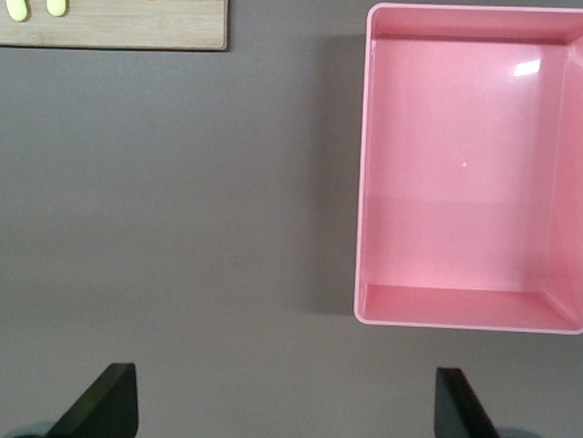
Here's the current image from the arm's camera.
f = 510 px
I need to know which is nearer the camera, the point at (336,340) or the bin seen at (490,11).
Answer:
The bin seen at (490,11) is closest.
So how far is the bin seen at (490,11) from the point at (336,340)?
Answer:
Somewhere around 41.6 centimeters.
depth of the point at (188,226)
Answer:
Depth: 63.7 centimeters.
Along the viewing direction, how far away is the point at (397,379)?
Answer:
The depth is 64.2 centimeters.
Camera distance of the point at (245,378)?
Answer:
66.6 centimeters or so.
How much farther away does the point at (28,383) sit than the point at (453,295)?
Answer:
10.7 centimeters more distance.
